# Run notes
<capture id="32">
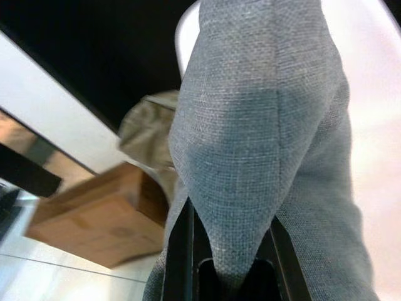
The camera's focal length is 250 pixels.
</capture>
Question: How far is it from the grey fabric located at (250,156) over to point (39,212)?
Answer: 105.6 centimetres

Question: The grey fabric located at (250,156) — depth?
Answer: That's 5.9 centimetres.

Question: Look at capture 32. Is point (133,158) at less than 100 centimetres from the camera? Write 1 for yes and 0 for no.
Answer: 1

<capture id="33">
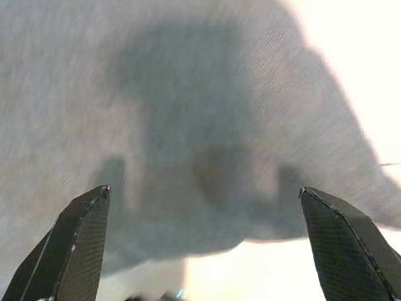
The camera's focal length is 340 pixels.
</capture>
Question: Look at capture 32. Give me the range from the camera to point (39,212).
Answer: It's 90.9 centimetres away.

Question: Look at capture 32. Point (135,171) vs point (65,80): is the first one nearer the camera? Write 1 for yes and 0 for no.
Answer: 0

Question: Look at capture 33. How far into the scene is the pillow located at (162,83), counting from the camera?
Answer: It's 15.4 centimetres away.

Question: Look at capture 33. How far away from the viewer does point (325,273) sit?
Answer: Looks like 9.6 centimetres.

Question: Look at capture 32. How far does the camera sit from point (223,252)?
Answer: Point (223,252) sits about 6.1 centimetres away.

